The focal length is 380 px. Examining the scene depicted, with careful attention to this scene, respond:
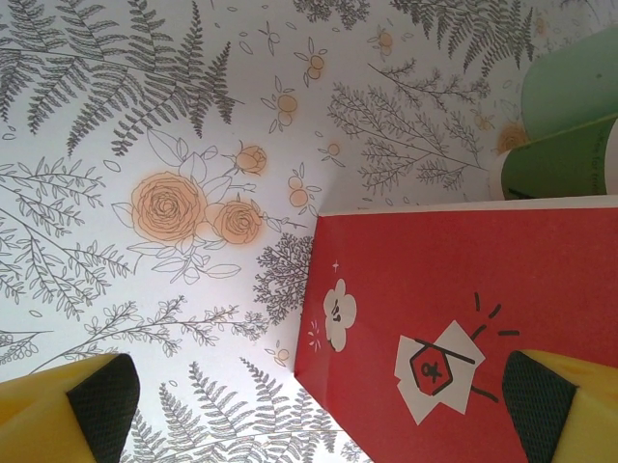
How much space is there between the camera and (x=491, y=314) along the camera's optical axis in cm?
11.8

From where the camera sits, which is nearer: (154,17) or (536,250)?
(536,250)

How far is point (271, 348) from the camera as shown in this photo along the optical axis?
0.241 metres

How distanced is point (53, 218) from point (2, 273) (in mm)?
35

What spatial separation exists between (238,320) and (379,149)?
0.508 ft

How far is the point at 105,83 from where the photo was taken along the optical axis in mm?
200

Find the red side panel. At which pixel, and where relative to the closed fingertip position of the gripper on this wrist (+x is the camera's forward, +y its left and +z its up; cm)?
(464, 289), offset (3.4, -5.0, 1.5)

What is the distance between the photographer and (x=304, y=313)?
24.5 cm

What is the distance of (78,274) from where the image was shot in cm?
19.6

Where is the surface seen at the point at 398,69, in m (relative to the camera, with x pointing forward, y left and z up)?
(0.279, -0.064, 0.121)

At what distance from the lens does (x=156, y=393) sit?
0.698 ft

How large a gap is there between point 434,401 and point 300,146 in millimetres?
171

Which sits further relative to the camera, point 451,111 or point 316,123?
point 451,111

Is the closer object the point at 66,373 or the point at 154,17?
the point at 66,373

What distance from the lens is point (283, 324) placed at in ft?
0.802

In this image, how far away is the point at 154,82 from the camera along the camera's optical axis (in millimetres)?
210

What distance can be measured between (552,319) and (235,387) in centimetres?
18.7

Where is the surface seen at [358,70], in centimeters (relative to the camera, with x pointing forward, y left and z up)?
(26.5, -3.3, 11.4)
